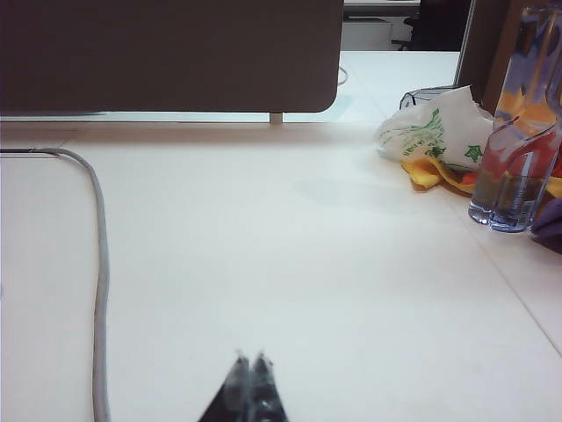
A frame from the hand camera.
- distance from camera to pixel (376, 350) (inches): 11.0
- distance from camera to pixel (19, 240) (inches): 15.4
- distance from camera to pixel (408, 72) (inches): 40.8
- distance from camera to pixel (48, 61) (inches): 24.3
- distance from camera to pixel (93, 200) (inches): 18.2
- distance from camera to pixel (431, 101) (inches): 18.1
